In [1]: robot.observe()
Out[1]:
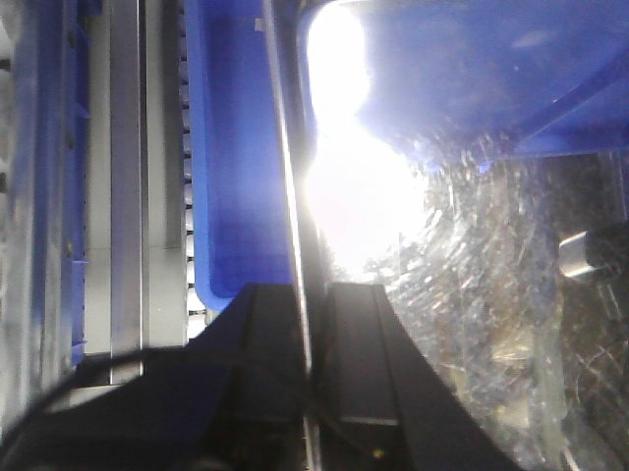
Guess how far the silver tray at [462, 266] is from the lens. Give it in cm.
17.4 centimeters
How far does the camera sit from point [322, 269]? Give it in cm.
11.4 centimeters
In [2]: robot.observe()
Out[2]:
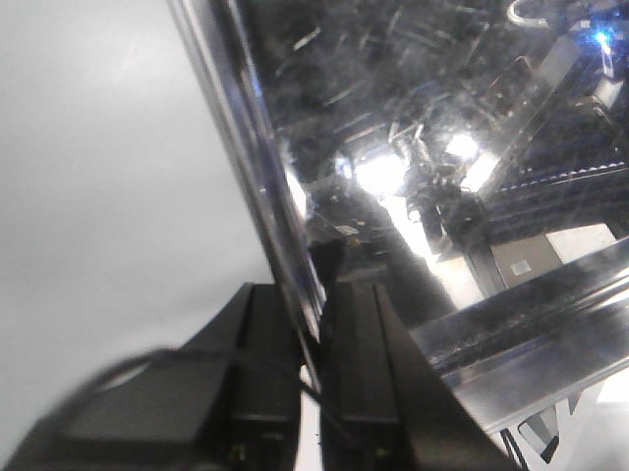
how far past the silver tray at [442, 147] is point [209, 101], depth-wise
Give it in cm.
5.4 centimeters
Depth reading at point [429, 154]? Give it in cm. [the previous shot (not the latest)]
18.4 centimeters
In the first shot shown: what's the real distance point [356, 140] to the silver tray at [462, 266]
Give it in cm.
5.9 centimeters
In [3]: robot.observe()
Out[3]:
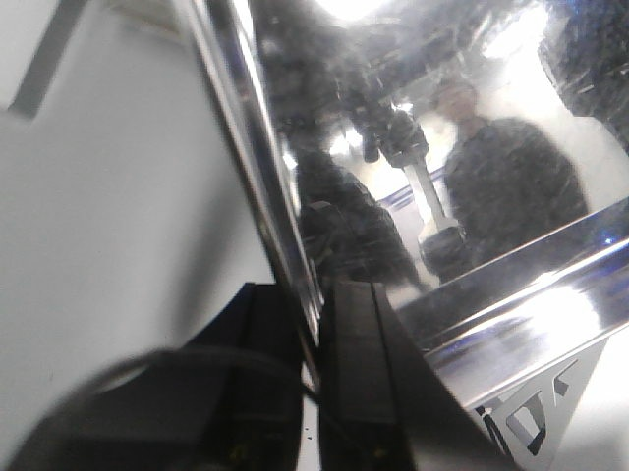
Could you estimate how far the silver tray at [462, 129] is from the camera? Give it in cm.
15.9 centimeters
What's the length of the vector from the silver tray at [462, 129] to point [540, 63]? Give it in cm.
3.3 centimeters
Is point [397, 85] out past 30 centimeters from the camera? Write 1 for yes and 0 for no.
0
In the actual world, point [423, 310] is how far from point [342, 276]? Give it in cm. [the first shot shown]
3.4 centimeters
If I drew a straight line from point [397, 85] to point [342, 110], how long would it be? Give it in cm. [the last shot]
1.9 centimeters
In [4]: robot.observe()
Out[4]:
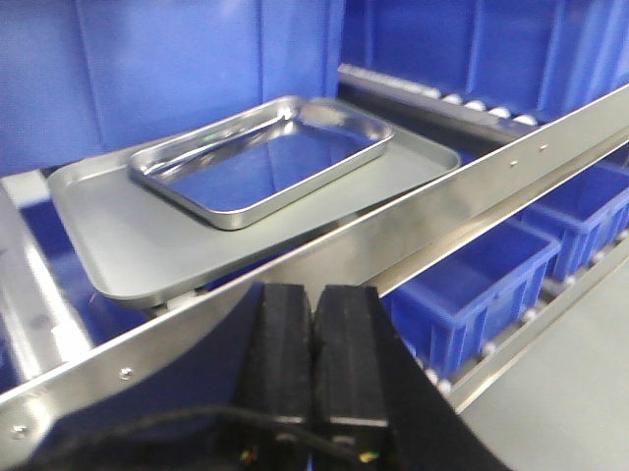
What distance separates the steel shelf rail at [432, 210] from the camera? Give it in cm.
44.0 centimeters
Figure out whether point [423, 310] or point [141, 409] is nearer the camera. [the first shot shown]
point [141, 409]
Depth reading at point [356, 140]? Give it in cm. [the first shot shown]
17.7 centimeters
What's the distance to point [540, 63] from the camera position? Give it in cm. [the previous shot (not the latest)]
15.8 centimeters
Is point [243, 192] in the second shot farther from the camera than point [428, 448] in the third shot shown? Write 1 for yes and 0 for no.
1
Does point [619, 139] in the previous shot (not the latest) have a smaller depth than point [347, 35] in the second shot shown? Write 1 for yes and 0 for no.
0
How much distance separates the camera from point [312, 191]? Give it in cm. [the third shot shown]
15.6 centimeters
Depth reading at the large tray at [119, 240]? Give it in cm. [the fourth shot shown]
41.0 centimeters
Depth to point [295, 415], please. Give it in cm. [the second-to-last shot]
8.4 centimeters
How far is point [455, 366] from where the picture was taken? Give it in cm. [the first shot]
17.4 centimeters
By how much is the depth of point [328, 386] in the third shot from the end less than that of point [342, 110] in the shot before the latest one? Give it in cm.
6.0 centimeters
